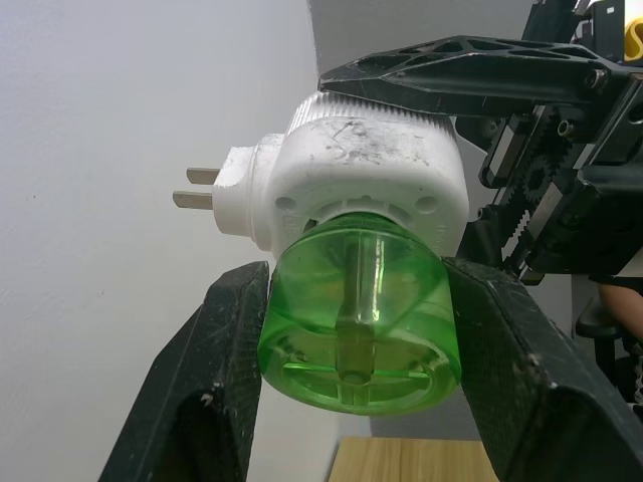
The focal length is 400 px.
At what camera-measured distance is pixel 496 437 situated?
0.068 meters

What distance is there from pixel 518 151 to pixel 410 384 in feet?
0.273

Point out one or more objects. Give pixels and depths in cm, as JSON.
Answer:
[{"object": "heater", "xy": [366, 167], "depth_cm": 8.5}, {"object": "bottle", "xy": [358, 325], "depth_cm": 7.0}]

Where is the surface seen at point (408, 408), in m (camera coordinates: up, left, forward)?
(-0.035, -0.019, 0.083)

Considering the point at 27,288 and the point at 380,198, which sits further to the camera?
the point at 27,288

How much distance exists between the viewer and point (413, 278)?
0.077 metres

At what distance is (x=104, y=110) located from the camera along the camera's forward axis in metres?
0.268

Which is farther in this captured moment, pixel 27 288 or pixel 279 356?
pixel 27 288

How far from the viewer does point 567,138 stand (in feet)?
0.343

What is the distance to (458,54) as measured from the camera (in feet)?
0.315

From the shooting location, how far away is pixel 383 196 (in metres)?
0.089

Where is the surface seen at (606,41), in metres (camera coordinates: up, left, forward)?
(0.063, -0.091, 0.123)

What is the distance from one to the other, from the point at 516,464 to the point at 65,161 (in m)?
0.265

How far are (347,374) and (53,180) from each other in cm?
22.5

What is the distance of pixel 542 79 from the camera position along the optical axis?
9.7cm

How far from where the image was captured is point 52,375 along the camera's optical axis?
0.211 meters

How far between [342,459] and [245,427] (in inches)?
22.30

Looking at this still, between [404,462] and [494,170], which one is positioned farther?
[404,462]
